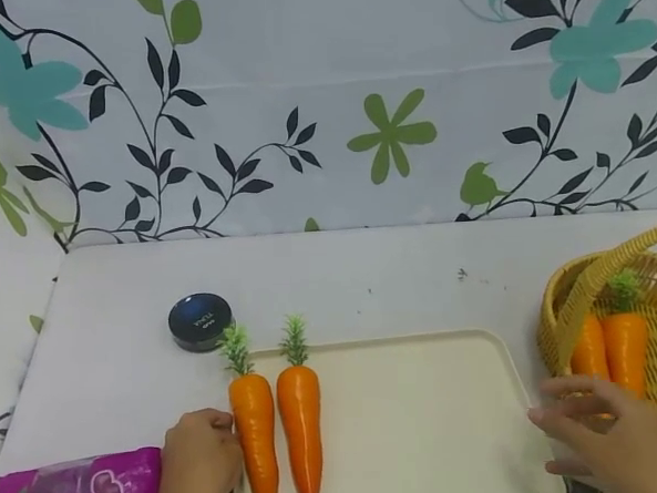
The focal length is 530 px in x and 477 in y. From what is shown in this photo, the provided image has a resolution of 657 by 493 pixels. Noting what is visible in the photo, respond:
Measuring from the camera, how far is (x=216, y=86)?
54.4 cm

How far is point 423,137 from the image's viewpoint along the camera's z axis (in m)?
0.630

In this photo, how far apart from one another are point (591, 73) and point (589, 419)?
393 mm

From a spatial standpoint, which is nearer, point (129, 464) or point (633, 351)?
point (129, 464)

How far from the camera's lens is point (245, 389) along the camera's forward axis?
524mm

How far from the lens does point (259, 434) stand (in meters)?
0.507

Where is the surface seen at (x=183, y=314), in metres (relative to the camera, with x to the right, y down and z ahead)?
(-0.167, 0.087, 0.600)

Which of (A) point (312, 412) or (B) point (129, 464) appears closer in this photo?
(B) point (129, 464)

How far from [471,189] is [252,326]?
342 millimetres

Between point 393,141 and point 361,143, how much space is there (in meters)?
0.038

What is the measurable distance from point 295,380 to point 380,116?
1.074 feet

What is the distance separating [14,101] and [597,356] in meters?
0.657

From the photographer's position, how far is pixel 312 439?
0.510 meters

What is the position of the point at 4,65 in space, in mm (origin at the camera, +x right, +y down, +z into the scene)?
(-308, -191, 500)

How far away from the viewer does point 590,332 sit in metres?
0.565

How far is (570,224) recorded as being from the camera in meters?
0.751

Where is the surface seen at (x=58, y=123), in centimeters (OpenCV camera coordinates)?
(-28.9, -14.6, 56.4)

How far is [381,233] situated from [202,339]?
0.290 meters

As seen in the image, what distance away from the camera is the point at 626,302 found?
23.62 inches

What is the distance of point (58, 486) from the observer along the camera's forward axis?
45.0cm
